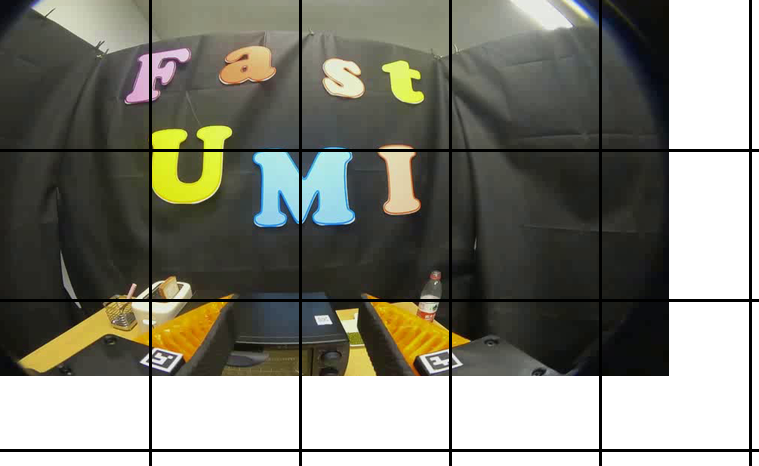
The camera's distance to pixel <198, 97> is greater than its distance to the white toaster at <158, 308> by 0.381 metres.
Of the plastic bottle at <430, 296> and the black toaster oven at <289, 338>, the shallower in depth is the black toaster oven.
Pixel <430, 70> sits 1.044 metres from the camera.
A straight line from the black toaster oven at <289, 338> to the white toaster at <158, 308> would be 0.329 metres long.
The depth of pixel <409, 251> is 0.909 metres.
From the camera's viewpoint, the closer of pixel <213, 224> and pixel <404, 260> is pixel <213, 224>.
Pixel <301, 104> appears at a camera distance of 0.858 metres.
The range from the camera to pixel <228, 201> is 0.755 metres.
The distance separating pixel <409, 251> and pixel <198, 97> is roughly 1.071 metres.
